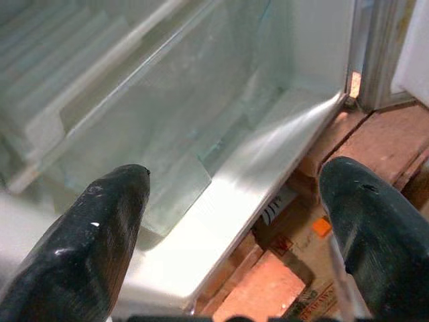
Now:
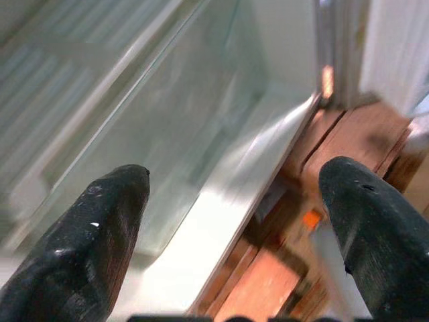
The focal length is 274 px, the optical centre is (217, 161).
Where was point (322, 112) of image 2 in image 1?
[346, 112]
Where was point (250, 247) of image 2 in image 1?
[256, 245]
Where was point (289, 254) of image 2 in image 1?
[295, 260]
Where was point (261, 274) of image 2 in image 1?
[265, 276]
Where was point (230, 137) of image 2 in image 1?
[250, 126]
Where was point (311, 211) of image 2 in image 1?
[322, 219]
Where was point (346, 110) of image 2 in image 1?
[372, 112]
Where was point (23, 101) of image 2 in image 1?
[50, 47]
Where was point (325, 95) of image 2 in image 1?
[352, 95]
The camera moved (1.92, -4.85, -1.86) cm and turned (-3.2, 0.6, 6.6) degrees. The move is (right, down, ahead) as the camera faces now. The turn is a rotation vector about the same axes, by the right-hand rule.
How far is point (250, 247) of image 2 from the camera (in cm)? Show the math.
Match in image 1: (256, 245)
Lens distortion: small
With the camera's turn undone = (256, 245) rotated by (3.2, -0.6, -6.6) degrees = (261, 224)
Disparity in y = 224 - 247 = -23 px
Pixels from centre = 224 - 161 = 63 px
Depth = (focal length * move down - pixels from centre * move ahead) / disparity = (274 * (-4.85) - 63 * (-1.86)) / (-23) = (-1328.9 - (-117.18)) / (-23) = -1211.72 / (-23) = 52.7 cm
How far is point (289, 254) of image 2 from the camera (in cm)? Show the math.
Match in image 1: (295, 260)
Lens distortion: small
With the camera's turn undone = (295, 260) rotated by (3.2, -0.6, -6.6) degrees = (300, 234)
Disparity in y = 234 - 254 = -20 px
Pixels from centre = 234 - 161 = 73 px
Depth = (focal length * move down - pixels from centre * move ahead) / disparity = (274 * (-4.85) - 73 * (-1.86)) / (-20) = (-1328.9 - (-135.78)) / (-20) = -1193.12 / (-20) = 59.7 cm
